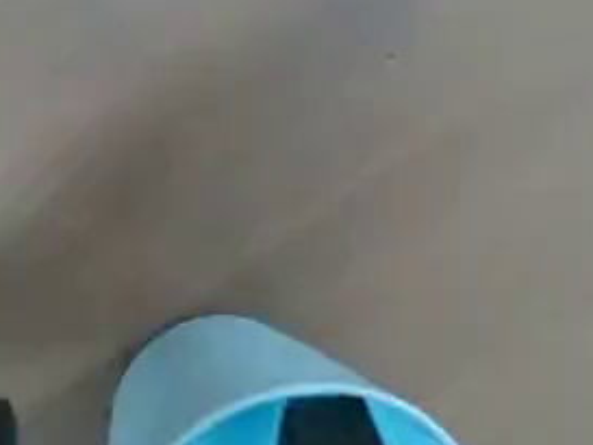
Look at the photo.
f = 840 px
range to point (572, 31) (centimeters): 24.0
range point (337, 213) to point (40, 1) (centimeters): 9.8
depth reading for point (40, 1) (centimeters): 19.8
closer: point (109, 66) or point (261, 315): point (109, 66)
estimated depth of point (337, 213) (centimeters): 23.6
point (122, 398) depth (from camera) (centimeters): 21.3
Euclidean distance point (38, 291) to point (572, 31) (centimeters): 16.3
